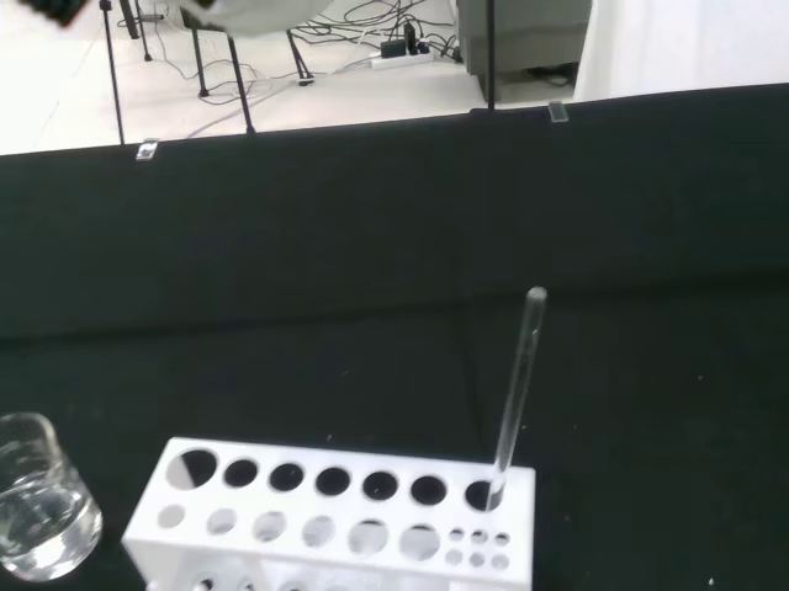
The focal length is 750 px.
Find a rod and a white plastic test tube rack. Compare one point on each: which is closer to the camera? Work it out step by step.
Rod: at (538, 296), depth ≈ 32.2 cm
White plastic test tube rack: at (284, 517), depth ≈ 43.4 cm
Compare the depths: 32.2 < 43.4
Closer: rod
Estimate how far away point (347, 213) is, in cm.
79.3
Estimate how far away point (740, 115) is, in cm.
88.4
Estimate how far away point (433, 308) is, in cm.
67.7
